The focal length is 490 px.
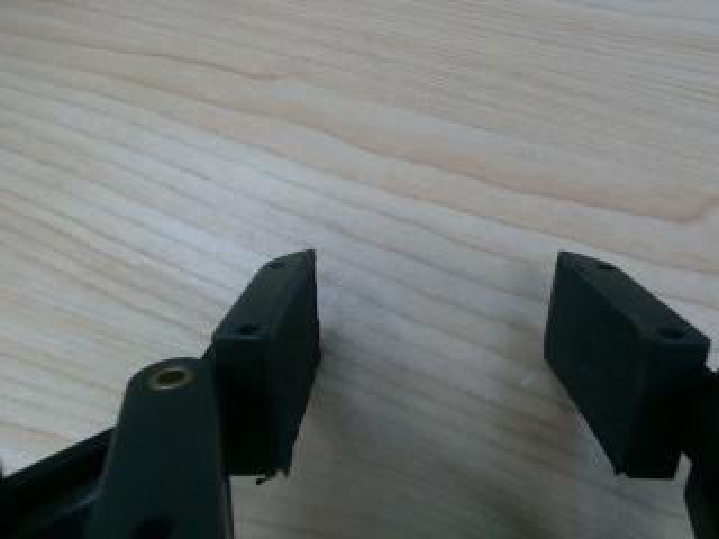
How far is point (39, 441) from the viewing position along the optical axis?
10.7 centimetres

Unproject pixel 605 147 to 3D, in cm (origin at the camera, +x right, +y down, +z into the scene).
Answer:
(7.1, -3.5, 13.7)

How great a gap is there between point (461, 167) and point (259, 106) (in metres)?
0.065

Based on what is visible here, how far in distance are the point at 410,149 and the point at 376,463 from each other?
0.281ft

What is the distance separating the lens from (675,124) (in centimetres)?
14.0

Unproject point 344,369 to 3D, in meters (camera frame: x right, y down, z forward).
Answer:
(-0.003, 0.022, 0.110)

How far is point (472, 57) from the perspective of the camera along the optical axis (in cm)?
15.9

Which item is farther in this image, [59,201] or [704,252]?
[59,201]

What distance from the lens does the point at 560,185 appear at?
131 millimetres

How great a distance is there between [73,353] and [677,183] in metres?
0.160

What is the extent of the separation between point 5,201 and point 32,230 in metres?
0.015

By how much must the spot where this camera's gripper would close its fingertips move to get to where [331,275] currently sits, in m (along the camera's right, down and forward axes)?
(-0.022, -0.005, 0.010)

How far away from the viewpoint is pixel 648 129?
139 mm

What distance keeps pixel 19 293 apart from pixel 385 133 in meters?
0.104

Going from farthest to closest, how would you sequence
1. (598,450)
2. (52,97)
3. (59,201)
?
(52,97) > (59,201) > (598,450)

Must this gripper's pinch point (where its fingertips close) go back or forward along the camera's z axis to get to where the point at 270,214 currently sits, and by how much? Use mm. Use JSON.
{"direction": "forward", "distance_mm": 20}

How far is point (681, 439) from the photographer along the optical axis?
66mm

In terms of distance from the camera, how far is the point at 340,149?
14.2 cm

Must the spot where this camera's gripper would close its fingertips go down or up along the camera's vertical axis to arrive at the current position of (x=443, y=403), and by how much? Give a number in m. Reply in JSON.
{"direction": "down", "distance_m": 0.022}

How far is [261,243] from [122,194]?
0.144ft

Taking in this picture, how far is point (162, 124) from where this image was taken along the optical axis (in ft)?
0.493

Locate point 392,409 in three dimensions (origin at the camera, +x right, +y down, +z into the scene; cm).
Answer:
(0.7, 3.0, 10.5)

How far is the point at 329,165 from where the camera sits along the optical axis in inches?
5.48

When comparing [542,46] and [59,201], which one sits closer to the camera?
[59,201]

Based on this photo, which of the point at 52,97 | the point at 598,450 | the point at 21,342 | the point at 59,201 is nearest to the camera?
the point at 598,450

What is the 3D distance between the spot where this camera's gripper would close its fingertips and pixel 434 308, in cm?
0.6

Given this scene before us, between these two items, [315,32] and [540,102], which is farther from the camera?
[315,32]
